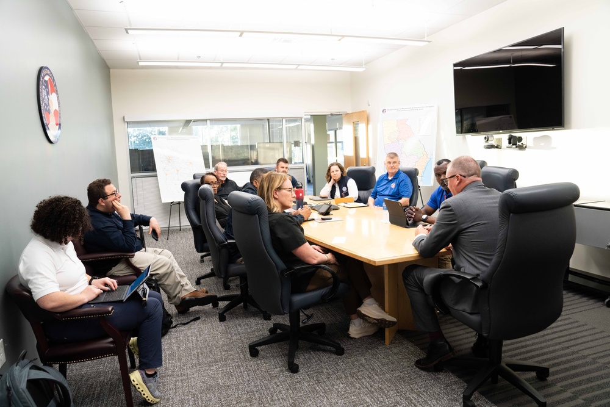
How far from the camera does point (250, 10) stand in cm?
468

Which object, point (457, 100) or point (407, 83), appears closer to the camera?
point (457, 100)

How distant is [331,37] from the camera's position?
4801mm

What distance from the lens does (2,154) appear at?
2.07 metres

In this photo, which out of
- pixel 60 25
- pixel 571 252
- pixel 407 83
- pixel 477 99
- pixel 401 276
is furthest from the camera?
pixel 407 83

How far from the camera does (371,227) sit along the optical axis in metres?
3.23

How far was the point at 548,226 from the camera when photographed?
1.79 m

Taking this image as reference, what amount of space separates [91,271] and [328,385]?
5.58 feet

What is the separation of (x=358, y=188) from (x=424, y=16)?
222cm

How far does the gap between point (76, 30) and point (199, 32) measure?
1.26m

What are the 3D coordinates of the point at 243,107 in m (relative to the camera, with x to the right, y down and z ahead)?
(-1.13, -1.77, 7.88)

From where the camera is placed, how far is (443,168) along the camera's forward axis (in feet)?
10.8

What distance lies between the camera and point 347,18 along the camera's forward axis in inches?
203

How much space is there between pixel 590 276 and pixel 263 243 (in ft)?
10.6

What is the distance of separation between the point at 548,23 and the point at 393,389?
13.1ft

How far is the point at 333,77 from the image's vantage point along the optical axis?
8.46m

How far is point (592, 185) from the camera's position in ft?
12.9

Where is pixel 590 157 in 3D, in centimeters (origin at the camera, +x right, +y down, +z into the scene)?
(264, -43, 395)

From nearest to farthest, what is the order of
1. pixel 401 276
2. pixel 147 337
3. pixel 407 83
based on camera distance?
pixel 147 337
pixel 401 276
pixel 407 83

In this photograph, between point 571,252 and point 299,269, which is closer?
point 571,252

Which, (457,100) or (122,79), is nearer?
(457,100)

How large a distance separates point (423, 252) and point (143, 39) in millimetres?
4860

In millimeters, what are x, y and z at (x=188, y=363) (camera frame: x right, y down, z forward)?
(-708, 968, 2592)
